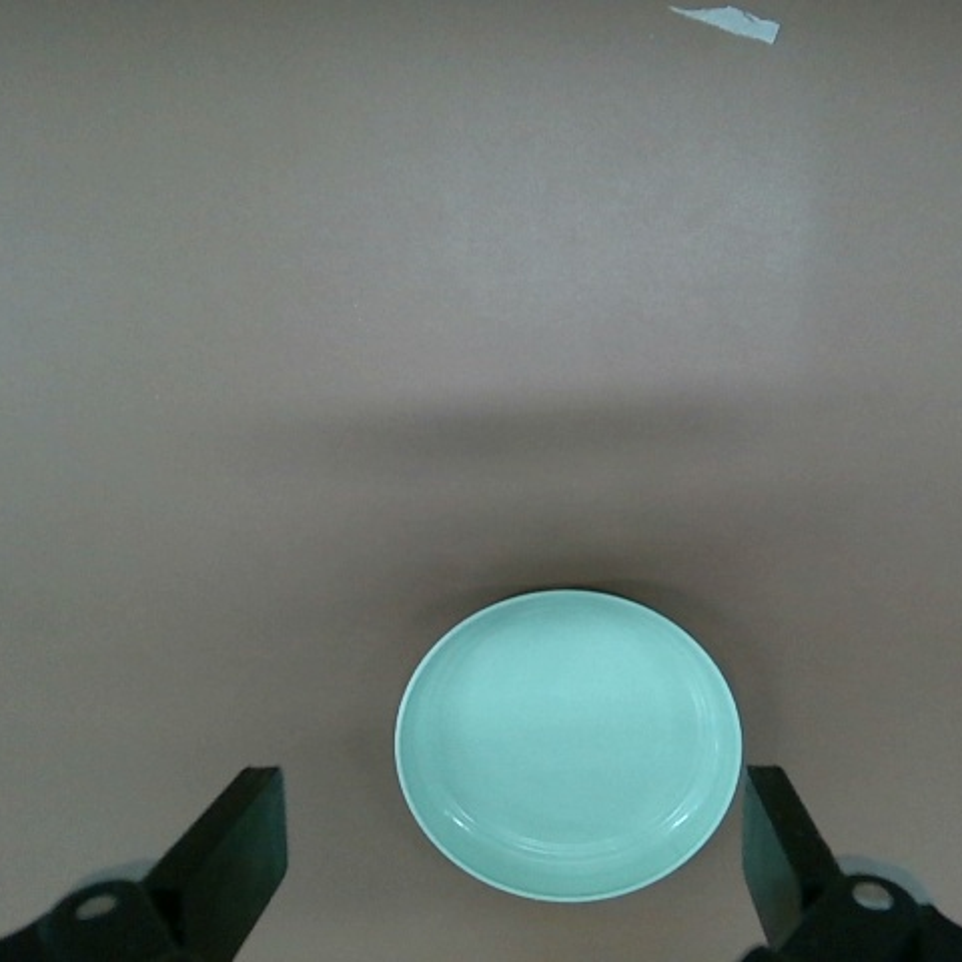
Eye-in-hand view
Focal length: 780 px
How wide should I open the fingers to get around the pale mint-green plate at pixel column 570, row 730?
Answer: 19.7 cm
